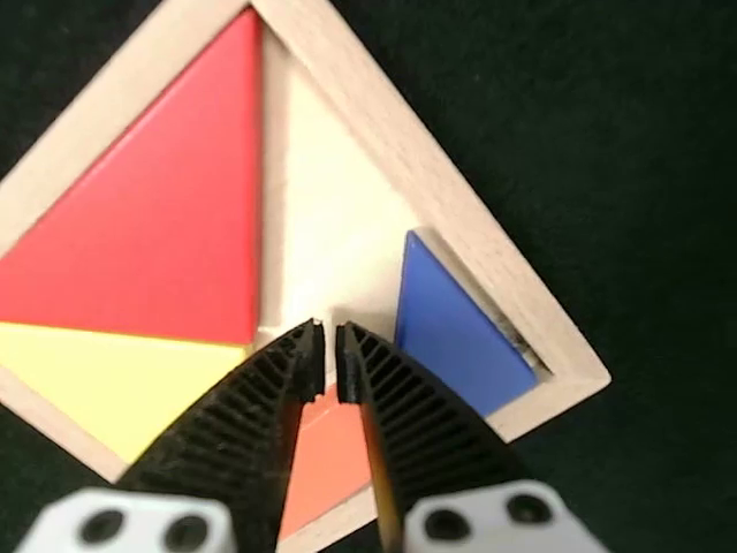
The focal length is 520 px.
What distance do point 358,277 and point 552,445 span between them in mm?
76

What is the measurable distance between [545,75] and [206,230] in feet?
0.259

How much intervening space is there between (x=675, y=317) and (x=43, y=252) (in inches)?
5.95

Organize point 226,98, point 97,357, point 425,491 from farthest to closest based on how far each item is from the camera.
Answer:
point 97,357
point 226,98
point 425,491

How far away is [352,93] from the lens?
0.106m

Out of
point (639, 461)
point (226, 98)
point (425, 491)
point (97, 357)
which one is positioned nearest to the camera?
point (425, 491)

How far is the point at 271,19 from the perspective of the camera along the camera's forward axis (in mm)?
100

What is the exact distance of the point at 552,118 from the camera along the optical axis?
11.2cm

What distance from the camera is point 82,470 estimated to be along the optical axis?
6.01 inches

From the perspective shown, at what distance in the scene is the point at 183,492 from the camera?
0.082 meters

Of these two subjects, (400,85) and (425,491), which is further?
(400,85)

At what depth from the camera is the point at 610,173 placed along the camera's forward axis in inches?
4.59

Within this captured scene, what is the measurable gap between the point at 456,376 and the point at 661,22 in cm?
9.0

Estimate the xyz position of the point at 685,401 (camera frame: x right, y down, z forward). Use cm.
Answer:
(8.8, 3.6, 14.2)

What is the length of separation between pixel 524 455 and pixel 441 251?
69mm

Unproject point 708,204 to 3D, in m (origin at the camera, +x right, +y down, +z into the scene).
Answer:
(0.079, -0.015, 0.119)

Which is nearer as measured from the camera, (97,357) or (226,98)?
(226,98)

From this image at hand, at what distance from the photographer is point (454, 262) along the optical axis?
0.124 metres

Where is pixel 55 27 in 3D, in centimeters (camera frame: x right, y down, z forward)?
(-6.2, -4.9, 10.6)

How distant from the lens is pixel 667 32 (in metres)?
0.105

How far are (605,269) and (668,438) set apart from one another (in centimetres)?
5.9

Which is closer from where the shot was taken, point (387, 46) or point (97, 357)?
point (387, 46)

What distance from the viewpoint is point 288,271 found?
0.127 meters
